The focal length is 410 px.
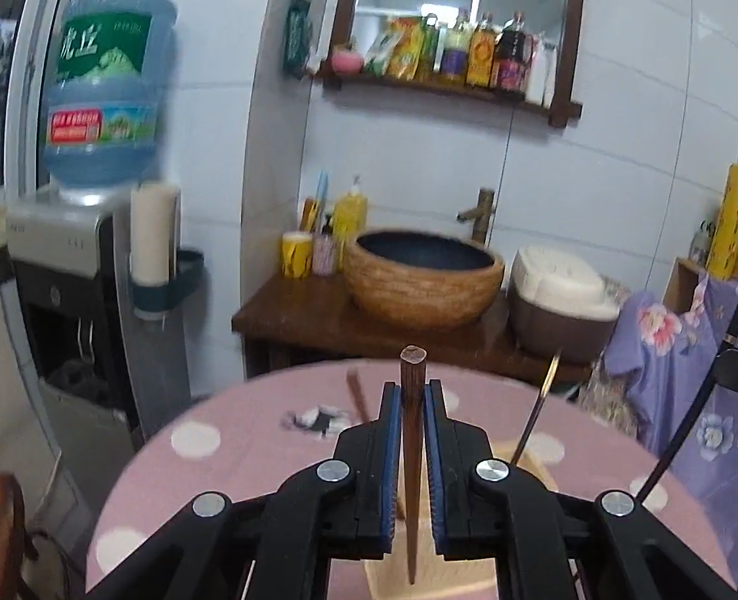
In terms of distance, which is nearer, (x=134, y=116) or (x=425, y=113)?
(x=134, y=116)

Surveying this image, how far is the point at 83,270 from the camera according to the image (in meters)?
0.576

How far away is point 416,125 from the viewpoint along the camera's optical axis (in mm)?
1062

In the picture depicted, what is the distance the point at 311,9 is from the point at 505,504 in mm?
1154

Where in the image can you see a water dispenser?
(77, 257)

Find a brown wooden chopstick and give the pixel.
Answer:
(412, 441)

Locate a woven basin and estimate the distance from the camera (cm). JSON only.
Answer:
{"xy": [423, 277], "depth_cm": 77.5}

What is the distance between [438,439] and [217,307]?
895 mm

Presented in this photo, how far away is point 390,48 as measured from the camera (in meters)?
0.912

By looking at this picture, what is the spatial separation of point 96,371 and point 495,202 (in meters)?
1.122

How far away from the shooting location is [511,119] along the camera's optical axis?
3.334ft

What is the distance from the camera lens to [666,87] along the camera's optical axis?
878 mm

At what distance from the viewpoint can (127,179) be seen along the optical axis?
2.199 feet

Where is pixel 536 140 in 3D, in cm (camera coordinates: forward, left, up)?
(102.8, -47.5, 46.2)

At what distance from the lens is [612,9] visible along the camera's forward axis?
0.818 meters

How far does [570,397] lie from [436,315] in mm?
368

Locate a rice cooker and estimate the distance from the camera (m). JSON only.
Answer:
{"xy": [563, 303], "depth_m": 0.700}

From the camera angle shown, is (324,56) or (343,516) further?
(324,56)

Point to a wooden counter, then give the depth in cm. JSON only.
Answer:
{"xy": [347, 330], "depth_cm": 83.0}

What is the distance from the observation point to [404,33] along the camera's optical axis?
2.939 feet

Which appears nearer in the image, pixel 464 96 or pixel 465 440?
pixel 465 440

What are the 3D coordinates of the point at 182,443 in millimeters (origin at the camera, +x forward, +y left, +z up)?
(473, 252, -189)
